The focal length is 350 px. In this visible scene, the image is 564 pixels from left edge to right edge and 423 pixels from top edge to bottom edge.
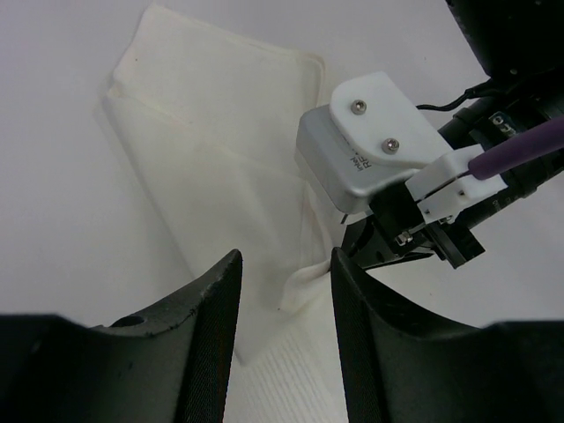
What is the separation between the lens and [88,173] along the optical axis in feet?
0.868

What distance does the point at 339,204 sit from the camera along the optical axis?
12.4 cm

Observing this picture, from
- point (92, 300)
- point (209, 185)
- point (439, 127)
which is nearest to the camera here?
point (92, 300)

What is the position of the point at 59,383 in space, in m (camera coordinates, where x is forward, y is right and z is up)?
(0.036, -0.024, -0.018)

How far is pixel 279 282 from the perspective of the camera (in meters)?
0.275

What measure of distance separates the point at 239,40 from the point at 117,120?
0.165 m

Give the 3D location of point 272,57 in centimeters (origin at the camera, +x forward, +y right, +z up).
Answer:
(37.7, -1.5, 17.0)

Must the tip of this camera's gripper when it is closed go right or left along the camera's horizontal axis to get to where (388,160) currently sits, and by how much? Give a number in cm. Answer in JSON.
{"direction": "right", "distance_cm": 3.5}

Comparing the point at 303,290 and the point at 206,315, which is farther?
the point at 303,290

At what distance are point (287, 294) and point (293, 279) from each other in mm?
12

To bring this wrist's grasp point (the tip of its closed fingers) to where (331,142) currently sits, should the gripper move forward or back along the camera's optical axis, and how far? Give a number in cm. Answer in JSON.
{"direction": "back", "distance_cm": 2.9}

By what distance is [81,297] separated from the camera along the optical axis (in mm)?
229

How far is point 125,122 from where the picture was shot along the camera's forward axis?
292 mm

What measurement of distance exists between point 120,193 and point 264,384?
0.178 m

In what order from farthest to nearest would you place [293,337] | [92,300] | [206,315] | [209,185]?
1. [209,185]
2. [293,337]
3. [92,300]
4. [206,315]

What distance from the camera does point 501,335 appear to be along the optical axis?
3.6cm

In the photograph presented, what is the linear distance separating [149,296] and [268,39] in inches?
11.90

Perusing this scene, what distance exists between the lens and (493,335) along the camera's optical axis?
3.7 centimetres

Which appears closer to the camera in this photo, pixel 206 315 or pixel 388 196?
pixel 206 315

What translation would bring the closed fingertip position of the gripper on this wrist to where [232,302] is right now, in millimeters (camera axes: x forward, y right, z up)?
(-28, -18, -13)

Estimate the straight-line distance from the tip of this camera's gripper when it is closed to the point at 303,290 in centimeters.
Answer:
13.6

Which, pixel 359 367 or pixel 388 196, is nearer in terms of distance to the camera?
pixel 359 367

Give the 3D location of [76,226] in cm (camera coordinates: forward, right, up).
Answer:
(24.6, -15.1, -0.9)

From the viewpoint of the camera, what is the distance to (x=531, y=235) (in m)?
0.383

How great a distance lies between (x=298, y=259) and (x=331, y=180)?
0.174m

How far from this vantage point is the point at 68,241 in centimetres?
24.1

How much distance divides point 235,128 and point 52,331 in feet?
0.995
